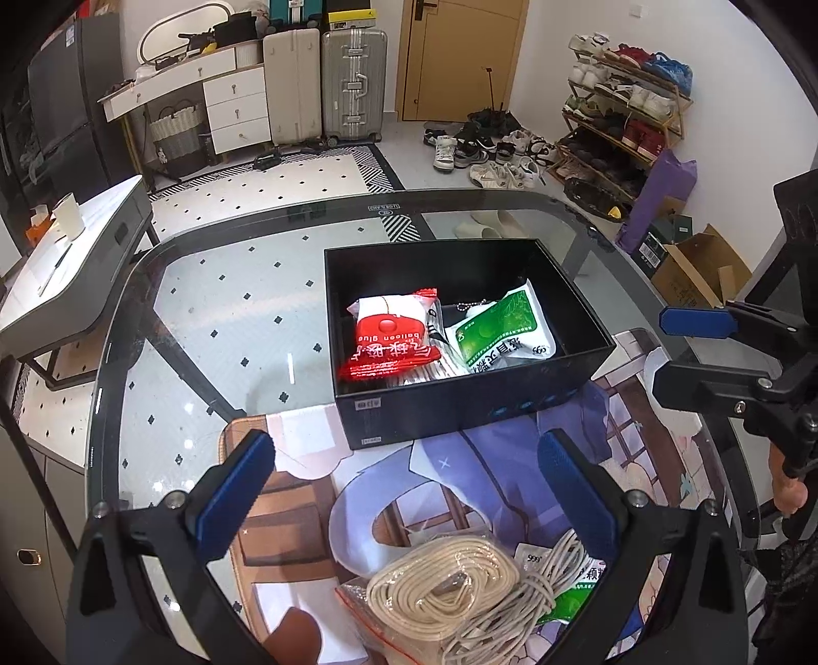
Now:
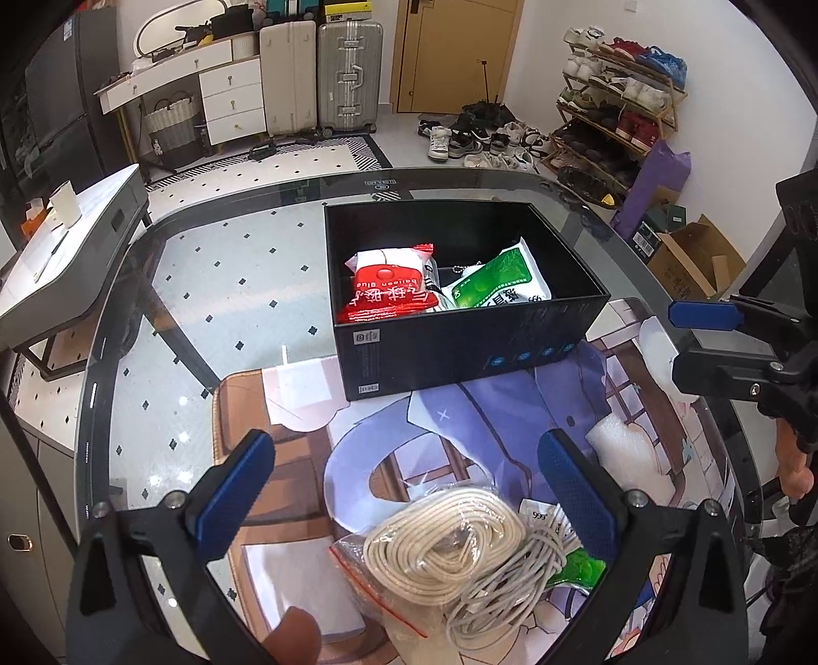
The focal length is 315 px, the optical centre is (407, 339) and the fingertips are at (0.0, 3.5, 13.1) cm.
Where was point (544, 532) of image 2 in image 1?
[535, 579]
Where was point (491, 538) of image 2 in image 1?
[486, 582]
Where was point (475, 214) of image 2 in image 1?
[481, 253]
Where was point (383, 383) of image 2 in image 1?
[386, 435]
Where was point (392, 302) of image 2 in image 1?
[394, 357]
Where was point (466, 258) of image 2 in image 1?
[471, 294]
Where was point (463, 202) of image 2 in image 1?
[467, 242]
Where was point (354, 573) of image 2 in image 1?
[358, 612]
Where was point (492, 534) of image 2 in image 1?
[487, 579]
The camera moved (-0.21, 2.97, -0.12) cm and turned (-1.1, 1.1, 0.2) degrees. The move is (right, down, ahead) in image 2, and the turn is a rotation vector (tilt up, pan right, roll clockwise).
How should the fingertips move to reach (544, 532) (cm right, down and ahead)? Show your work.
Match in image 1: (535, 579)
Lens distortion: too large to triangulate
Depth ≈ 13.7 cm
Right of the camera ≈ 7.5 cm
Down from the camera ≈ 10.6 cm
Offset = (right, down, depth) - fingertips = (7.5, 10.6, 13.7) - (0.0, 3.5, 13.1) = (7.5, 7.1, 0.6) cm
Would closing now pinch that exact spot? no
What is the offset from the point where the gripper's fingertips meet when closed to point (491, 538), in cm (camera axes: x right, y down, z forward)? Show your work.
Match in image 1: (486, 582)
Lens distortion: too large to triangulate
Depth ≈ 14.6 cm
Right of the camera ≈ 4.7 cm
Down from the camera ≈ 11.1 cm
Offset = (right, down, depth) - fingertips = (4.7, 11.1, 14.6) - (0.0, 3.5, 13.1) = (4.7, 7.6, 1.5) cm
Would closing now pinch that exact spot? no
